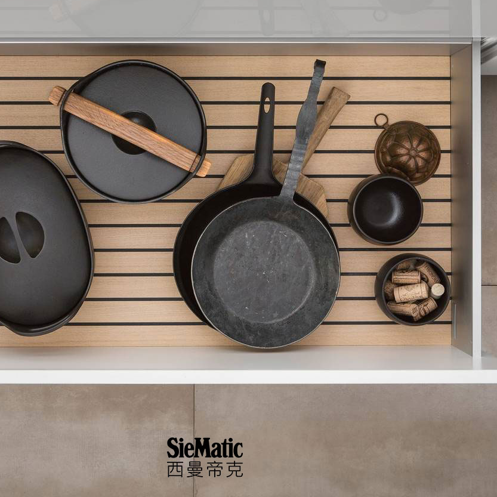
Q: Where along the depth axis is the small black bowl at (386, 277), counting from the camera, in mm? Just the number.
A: 1016
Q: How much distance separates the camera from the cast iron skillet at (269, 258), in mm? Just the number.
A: 993
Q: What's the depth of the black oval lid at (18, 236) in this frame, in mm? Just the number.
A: 1002
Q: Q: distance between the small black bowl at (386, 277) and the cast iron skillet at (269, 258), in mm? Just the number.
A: 187
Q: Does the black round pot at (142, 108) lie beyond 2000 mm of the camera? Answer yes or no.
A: No
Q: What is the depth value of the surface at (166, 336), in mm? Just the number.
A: 1066
